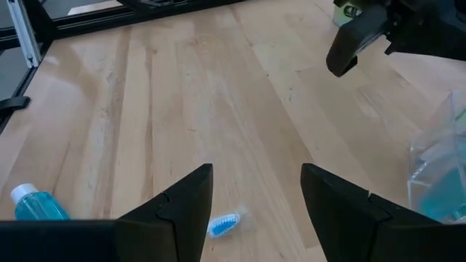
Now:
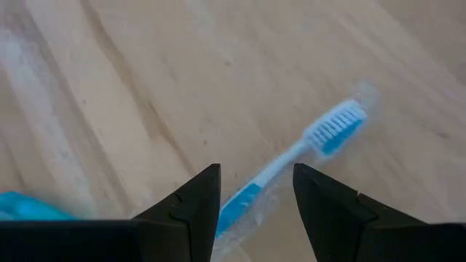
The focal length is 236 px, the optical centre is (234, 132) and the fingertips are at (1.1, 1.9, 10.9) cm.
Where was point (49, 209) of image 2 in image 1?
[61, 211]
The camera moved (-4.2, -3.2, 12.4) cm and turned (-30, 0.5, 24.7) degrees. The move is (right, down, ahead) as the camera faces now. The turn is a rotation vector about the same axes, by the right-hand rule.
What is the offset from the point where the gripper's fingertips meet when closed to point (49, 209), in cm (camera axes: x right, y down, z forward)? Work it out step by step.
Match in image 1: (61, 211)
Lens distortion: small
Without the rotation = (61, 211) rotated by (30, -0.5, -24.7) degrees = (95, 147)
Shift in y = 147 - 209 = -62 px
Pixels from centre = 147 - 132 = 15 px
Depth = (focal length * move down - pixels from centre * move ahead) / shift = (236 * (-3.2) - 15 * 12.4) / (-62) = (-755.2 - 186) / (-62) = -941.2 / (-62) = 15.2 cm
Right of the camera ~ -12.0 cm
Down from the camera ~ 5.1 cm
Offset = (right, down, depth) - fingertips = (-12.0, 5.1, 15.2) - (1.1, 1.9, 10.9) = (-13.1, 3.2, 4.3) cm
Between the fingers? no
